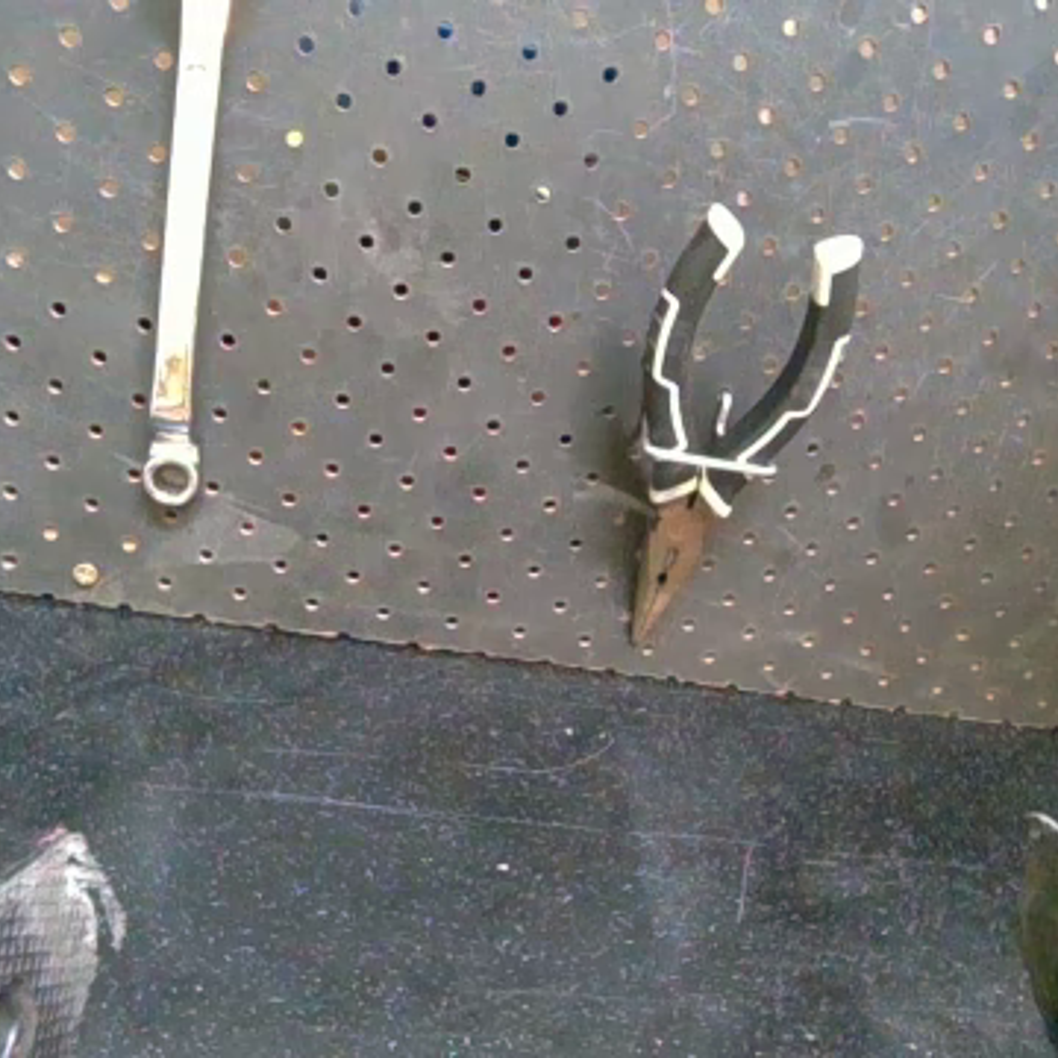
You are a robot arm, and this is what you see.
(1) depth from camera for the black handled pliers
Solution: 0.329 metres
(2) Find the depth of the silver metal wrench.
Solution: 0.329 metres
